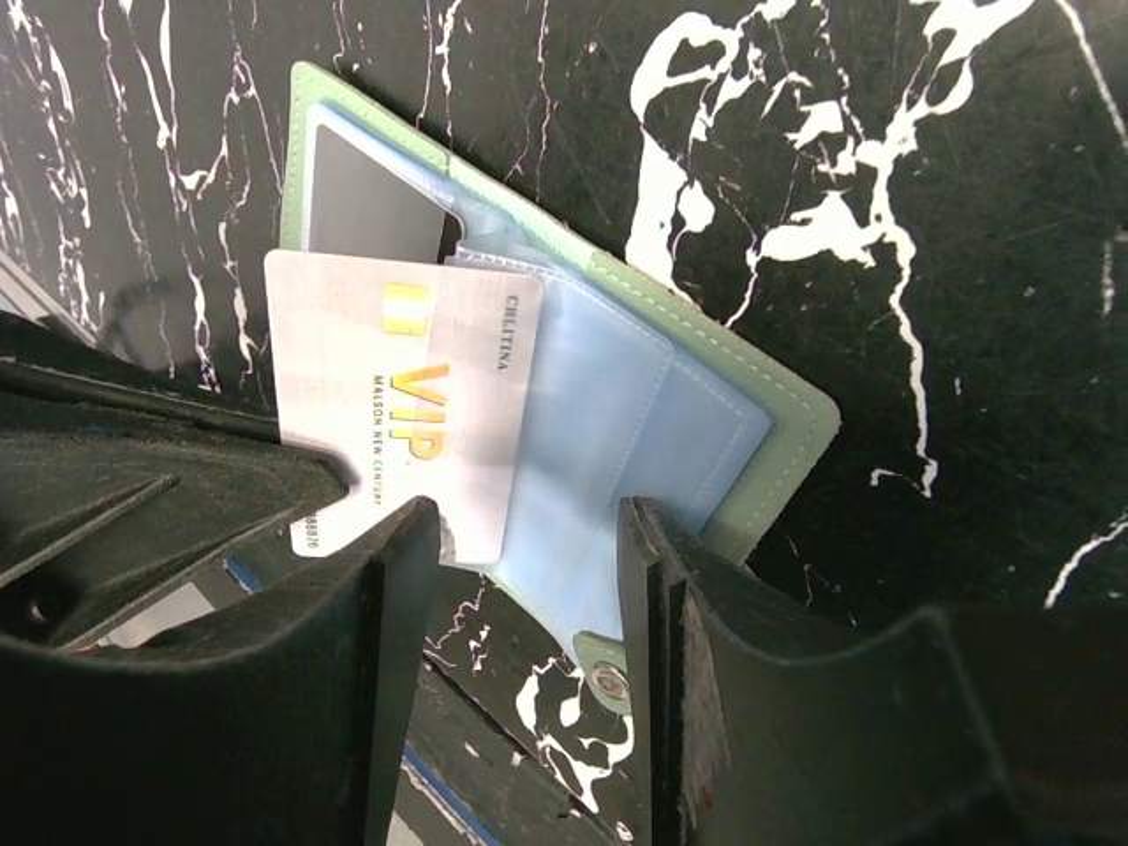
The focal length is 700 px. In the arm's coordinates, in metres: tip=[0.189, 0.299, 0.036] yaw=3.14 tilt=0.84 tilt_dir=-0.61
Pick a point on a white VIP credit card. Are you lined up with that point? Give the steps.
White VIP credit card: pixel (400, 356)
Going straight down, the gripper lands at: (575, 480)
Error right in the image ≈ -0.028 m
Error up in the image ≈ 0.030 m
Image right, in the arm's axes = (cos(yaw), sin(yaw)) = (cos(3.14), sin(3.14)) = (-1.000, 0.002)
Image up, in the arm's axes = (-sin(yaw), cos(yaw)) = (-0.002, -1.000)
Move = error right × image right + error up × image up = -0.028 × (-1.000, 0.002) + 0.030 × (-0.002, -1.000) = (0.028, -0.030) m
Target = tip + move = (0.189, 0.299) + (0.028, -0.030) = (0.217, 0.269) m
Length of the move = √(0.028² + (-0.030)²) = 0.041 m
Lined up (within 0.02 m)? 0.041 ≥ 0.02, so no
